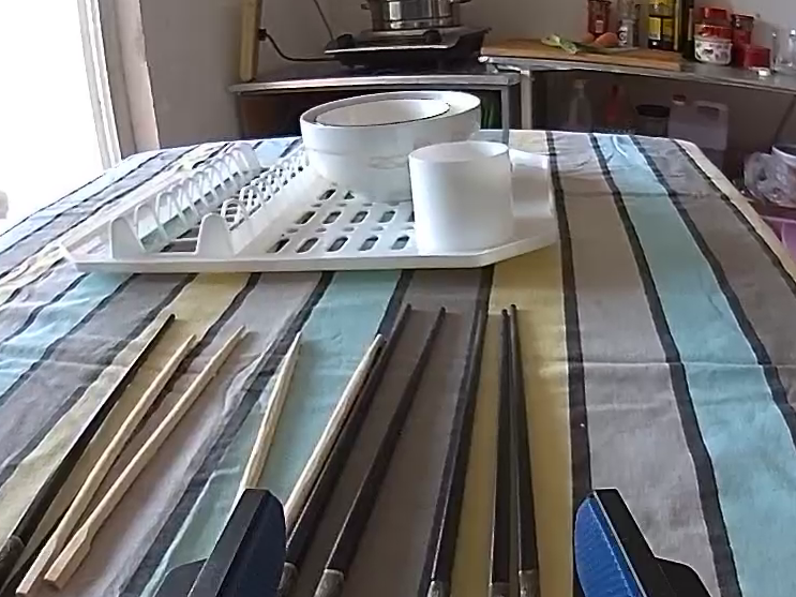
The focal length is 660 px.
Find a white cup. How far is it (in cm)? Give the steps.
Location: (462, 183)
Endpoints: (413, 202), (511, 192)
Apparent size = √((511 - 413)² + (202 - 192)²) = 99 px
Physical size ≈ 6.4 cm
Distance from the camera = focal length · physical size / apparent size = 660 · 6.4 / 99 = 42.7 cm
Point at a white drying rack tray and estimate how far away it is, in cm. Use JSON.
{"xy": [343, 227], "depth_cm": 49.3}
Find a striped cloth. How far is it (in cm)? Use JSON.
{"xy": [694, 377], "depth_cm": 30.5}
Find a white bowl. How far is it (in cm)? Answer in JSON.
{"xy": [361, 140], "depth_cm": 48.6}
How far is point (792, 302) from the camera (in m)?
0.366
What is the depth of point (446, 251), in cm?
42.7
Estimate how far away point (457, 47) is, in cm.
140.3
